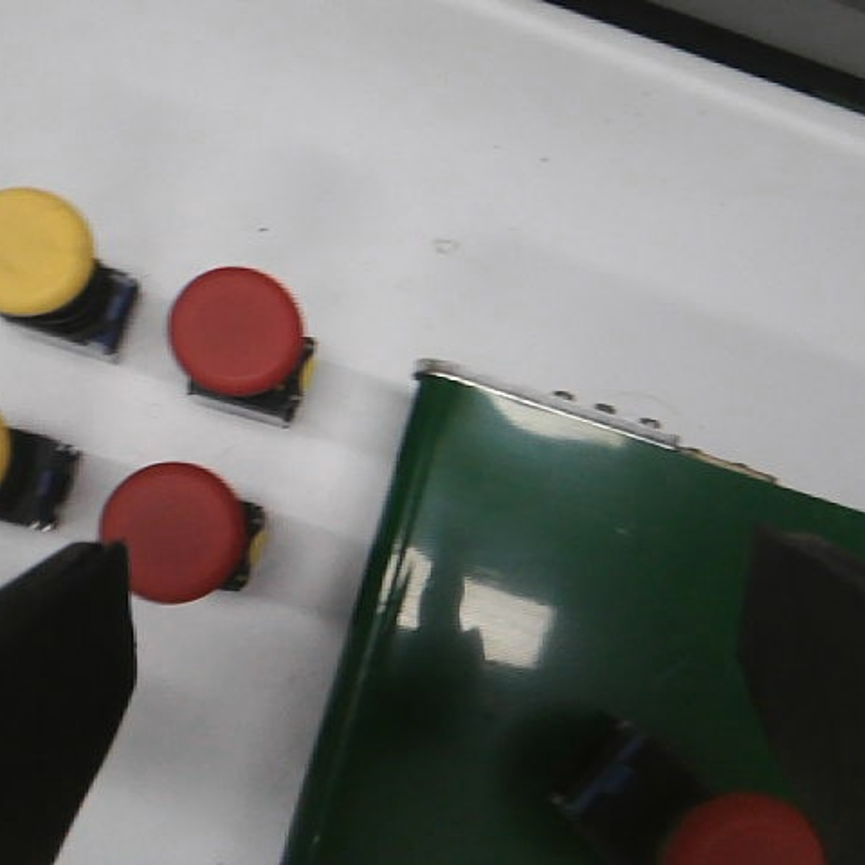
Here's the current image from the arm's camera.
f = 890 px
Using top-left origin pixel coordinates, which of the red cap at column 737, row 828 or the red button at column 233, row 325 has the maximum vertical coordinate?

The red cap

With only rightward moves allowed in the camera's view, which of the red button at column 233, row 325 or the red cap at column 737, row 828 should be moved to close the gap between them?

The red button

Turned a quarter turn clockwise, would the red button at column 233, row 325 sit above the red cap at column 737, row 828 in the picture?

Yes

